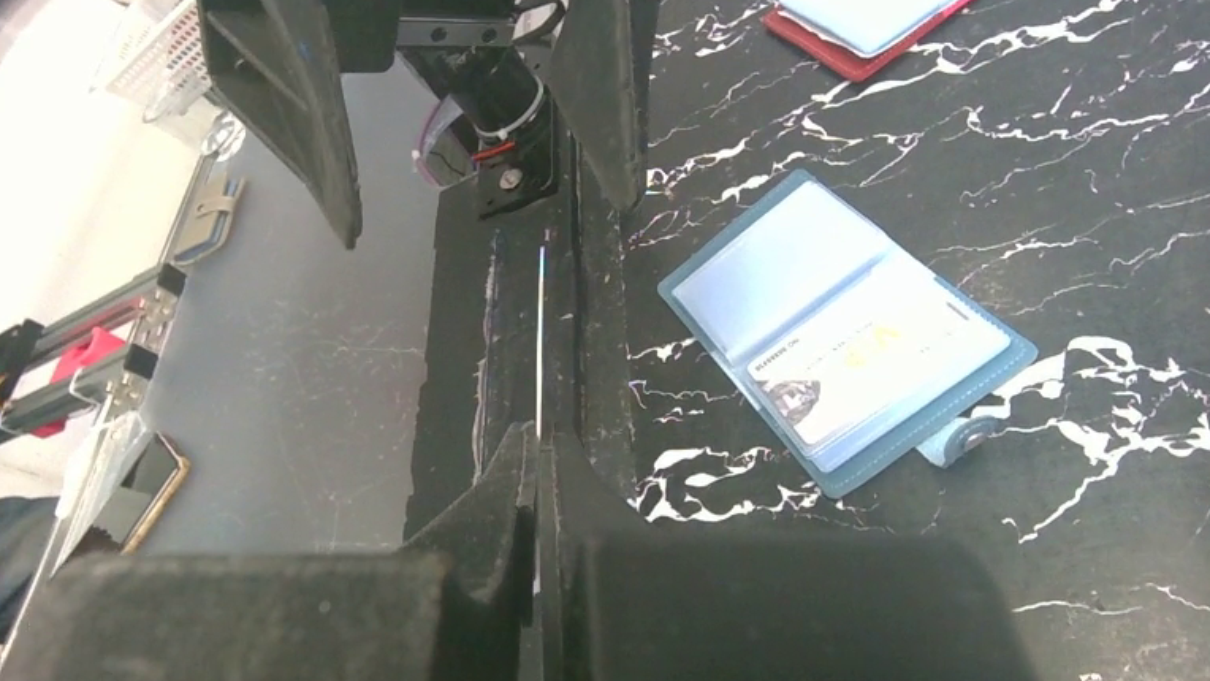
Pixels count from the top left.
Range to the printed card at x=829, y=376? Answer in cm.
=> 31.6 cm, roughly.
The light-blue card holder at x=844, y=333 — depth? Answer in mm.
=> The camera is 321 mm from the light-blue card holder at x=844, y=333.
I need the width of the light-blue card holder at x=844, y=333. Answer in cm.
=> About 10.2 cm across.
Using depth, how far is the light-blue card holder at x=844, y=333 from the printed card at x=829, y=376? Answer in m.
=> 0.023 m
